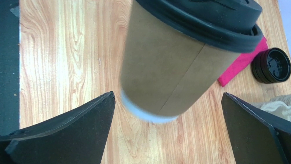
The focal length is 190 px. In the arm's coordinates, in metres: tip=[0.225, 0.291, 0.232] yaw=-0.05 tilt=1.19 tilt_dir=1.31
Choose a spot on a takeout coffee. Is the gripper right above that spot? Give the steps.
Takeout coffee: at (168, 72)
Spot straight below the gripper: (168, 97)
Gap right in the image ≈ -0.017 m
Gap up in the image ≈ 0.009 m
Image right, in the arm's axes = (cos(yaw), sin(yaw)) = (cos(-0.05), sin(-0.05)) = (0.999, -0.050)
Image up, in the arm's axes = (-sin(yaw), cos(yaw)) = (0.050, 0.999)
Move = gap right * image right + gap up * image up = -0.017 * (0.999, -0.050) + 0.009 * (0.050, 0.999) = (-0.017, 0.010) m
New position = tip + move = (0.225, 0.291) + (-0.017, 0.010) = (0.208, 0.301) m
Distance to move = sqrt((-0.017)^2 + 0.010^2) = 0.01972 m
Lined up (within 0.02 m)? 0.01972 < 0.02, so yes
